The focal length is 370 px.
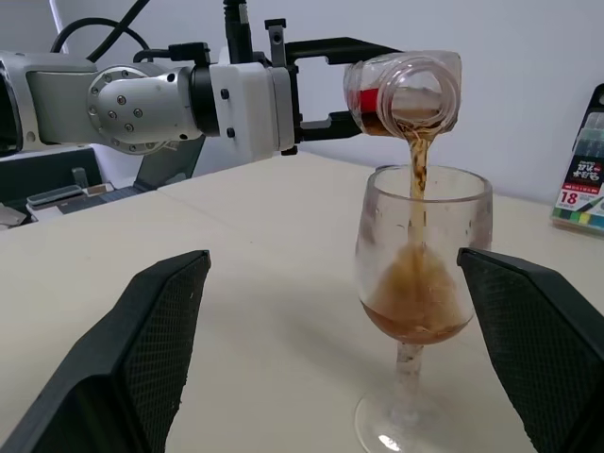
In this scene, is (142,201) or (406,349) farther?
(142,201)

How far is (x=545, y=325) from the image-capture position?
6.8cm

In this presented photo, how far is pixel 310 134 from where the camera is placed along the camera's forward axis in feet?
0.80

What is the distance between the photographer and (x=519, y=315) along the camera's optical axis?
0.08 m

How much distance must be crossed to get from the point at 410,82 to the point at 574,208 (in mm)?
442

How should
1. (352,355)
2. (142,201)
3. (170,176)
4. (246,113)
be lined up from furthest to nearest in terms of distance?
(170,176), (142,201), (352,355), (246,113)

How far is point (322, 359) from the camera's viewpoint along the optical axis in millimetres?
309

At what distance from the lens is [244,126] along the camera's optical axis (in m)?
0.18

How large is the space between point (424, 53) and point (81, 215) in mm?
648

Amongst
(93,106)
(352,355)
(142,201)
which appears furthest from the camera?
(142,201)

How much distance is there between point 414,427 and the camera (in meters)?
0.25

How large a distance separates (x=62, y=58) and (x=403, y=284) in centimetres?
24.6

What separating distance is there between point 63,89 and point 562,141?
0.63 meters

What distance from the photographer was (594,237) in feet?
1.57

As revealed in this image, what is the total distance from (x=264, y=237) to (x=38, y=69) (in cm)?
34.2

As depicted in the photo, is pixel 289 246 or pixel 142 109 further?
pixel 289 246

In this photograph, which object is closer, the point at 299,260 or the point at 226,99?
the point at 226,99

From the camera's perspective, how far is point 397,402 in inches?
10.02

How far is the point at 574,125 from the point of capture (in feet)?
1.74

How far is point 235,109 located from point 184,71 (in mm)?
64

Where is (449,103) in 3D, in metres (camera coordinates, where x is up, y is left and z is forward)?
(0.058, -0.071, 0.171)

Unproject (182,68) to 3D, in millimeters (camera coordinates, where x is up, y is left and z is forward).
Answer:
(94, 67, 219)

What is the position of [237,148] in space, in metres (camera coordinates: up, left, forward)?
(0.041, 0.030, 0.191)
